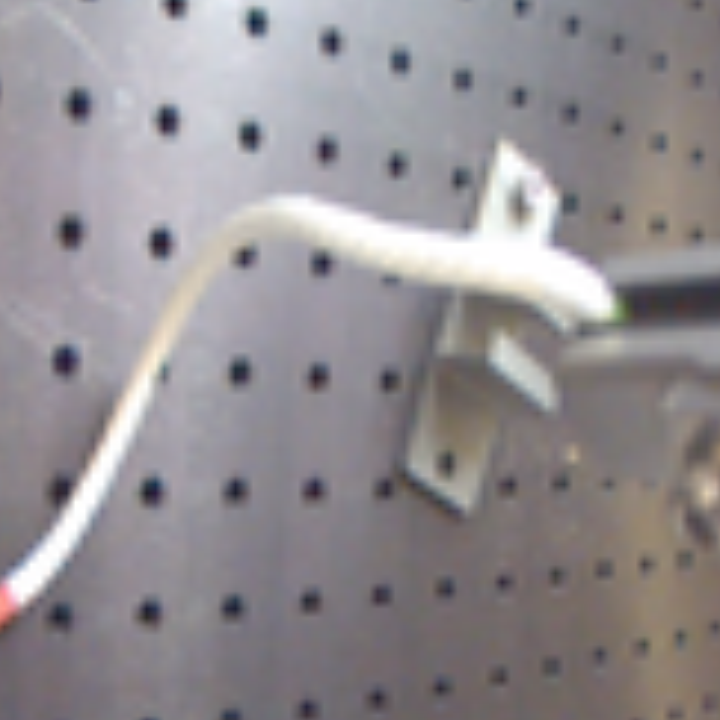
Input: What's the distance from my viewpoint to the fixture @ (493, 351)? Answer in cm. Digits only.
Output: 26.9
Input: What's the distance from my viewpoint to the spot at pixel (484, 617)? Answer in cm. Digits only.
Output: 30.3
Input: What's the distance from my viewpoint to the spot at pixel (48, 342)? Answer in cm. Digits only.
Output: 22.6
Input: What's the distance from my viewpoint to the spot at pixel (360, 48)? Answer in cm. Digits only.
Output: 27.3
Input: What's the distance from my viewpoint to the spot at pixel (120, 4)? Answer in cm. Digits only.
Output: 23.3
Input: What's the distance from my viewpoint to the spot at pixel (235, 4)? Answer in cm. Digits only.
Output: 25.1
